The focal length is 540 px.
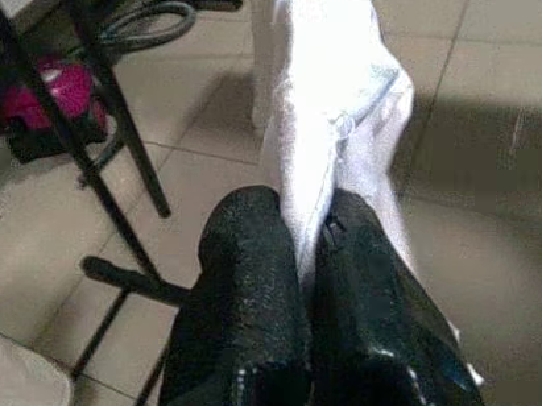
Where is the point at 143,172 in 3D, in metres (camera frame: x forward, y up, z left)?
(1.053, 0.062, 0.252)

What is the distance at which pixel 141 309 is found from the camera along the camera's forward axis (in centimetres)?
100.5

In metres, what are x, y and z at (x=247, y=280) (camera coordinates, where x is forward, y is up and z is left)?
(0.066, -0.009, 0.003)

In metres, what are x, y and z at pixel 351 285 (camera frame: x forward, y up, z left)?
(0.067, -0.010, -0.010)

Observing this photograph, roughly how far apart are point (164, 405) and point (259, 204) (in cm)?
2.8

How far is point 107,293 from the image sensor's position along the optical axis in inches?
41.47

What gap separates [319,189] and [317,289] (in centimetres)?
1.6

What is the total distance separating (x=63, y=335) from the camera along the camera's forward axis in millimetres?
1004

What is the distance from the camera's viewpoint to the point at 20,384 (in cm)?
59.7

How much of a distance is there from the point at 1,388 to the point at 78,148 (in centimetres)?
31.4

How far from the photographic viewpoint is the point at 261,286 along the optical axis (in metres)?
0.065

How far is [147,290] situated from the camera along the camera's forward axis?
100.5 centimetres

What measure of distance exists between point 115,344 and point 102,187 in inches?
12.88

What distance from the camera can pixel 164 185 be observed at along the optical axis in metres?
1.221

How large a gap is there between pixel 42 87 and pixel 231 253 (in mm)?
669

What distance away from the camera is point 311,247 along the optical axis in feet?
0.254

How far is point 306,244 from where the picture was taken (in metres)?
0.078
